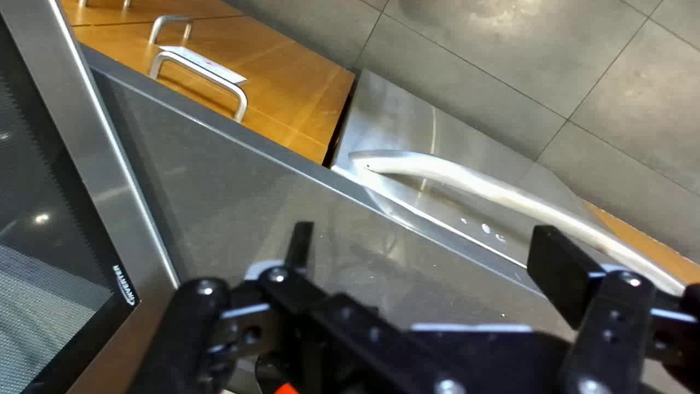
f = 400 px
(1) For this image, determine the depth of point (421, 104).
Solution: Estimated at 963 millimeters.
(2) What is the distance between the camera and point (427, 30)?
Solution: 1055 millimeters, roughly.
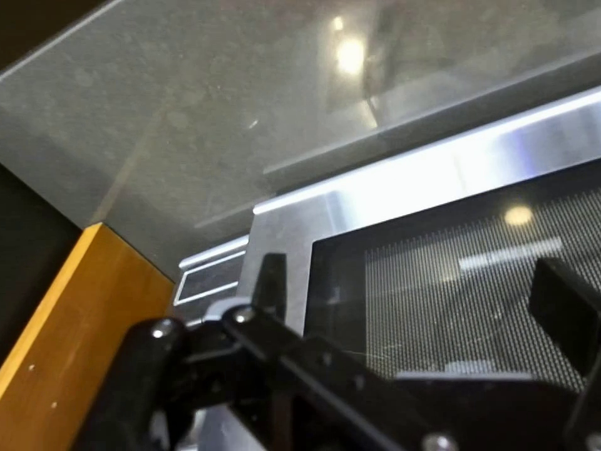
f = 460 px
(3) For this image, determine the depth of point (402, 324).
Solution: Estimated at 210 millimeters.
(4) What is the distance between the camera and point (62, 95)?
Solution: 304 millimeters, roughly.
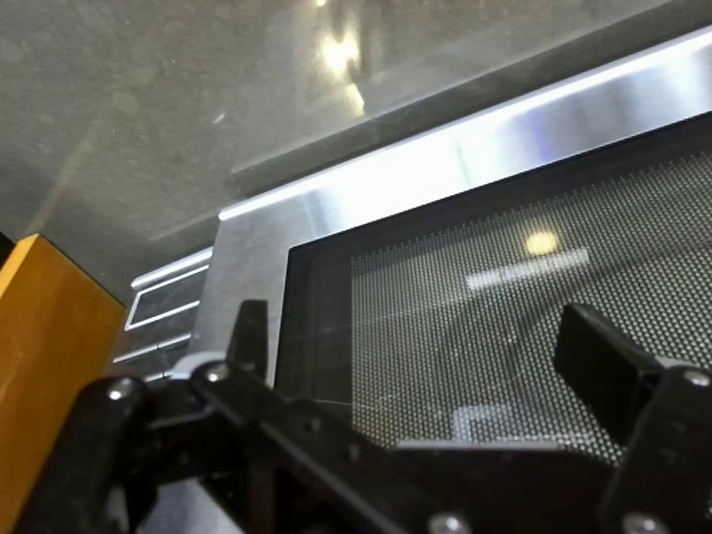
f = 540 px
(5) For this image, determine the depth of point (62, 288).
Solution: Estimated at 361 millimeters.
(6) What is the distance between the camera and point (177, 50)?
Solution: 265 millimeters, roughly.
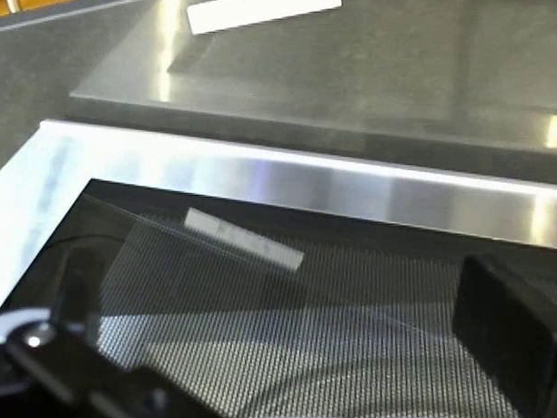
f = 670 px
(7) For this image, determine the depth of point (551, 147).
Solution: Estimated at 364 millimeters.
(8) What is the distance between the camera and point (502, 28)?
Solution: 336 millimeters, roughly.
